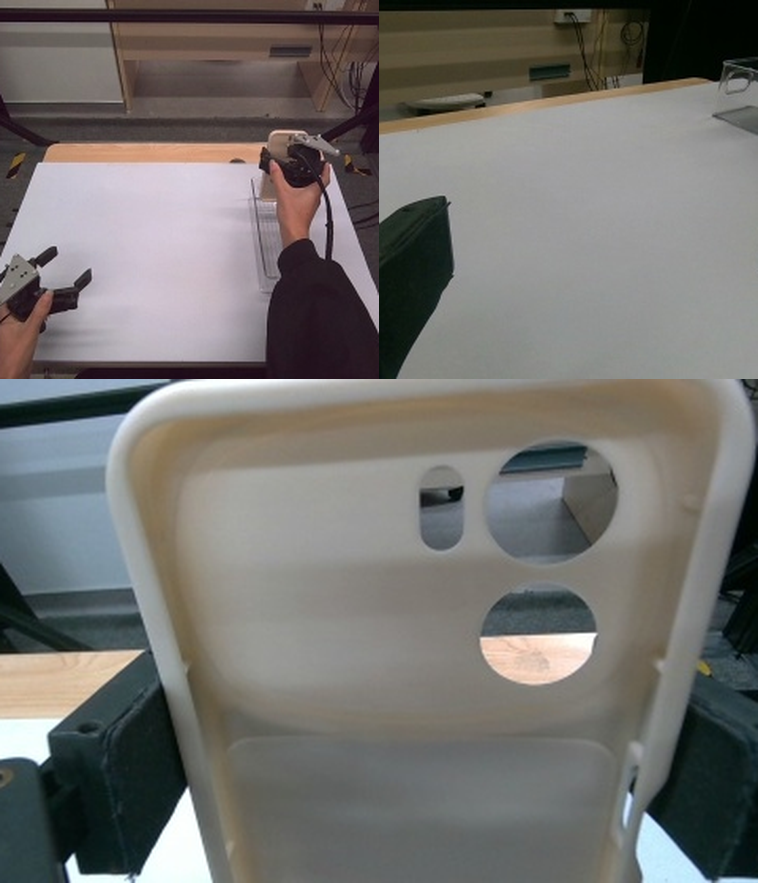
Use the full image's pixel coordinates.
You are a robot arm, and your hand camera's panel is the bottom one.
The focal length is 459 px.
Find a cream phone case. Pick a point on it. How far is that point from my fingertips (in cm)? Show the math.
Where the fingertips would meet: at (390, 656), depth ≈ 11.2 cm
Cream phone case: at (416, 640), depth ≈ 7.3 cm
Forward = object depth - fingertip depth = 7.3 - 11.2 = -3.9 cm
Right of the fingertips ≈ 0.1 cm
Down from the fingertips ≈ -0.5 cm
Straight-line distance = √(forward² + right² + down²) = √((-3.9)² + 0.1² + (-0.5)²) = 3.9 cm
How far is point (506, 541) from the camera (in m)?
1.635
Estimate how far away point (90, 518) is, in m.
1.413
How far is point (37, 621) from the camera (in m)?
1.291
